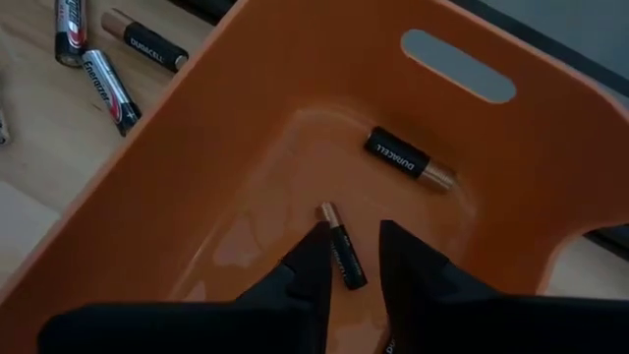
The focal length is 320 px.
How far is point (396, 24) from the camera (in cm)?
11.9
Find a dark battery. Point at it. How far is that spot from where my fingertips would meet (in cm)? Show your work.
Where the fingertips would meet: at (347, 232), depth ~ 10.9 cm
Dark battery: at (343, 247), depth ~ 15.3 cm
Ahead = object depth - fingertip depth = 15.3 - 10.9 = 4.4 cm
Right of the fingertips ~ 0.2 cm
Down from the fingertips ~ 1.4 cm
Total distance = sqrt(ahead**2 + right**2 + down**2) = sqrt(4.4**2 + 0.2**2 + 1.4**2) = 4.6 cm
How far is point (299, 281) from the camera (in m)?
0.07
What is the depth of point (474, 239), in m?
0.16
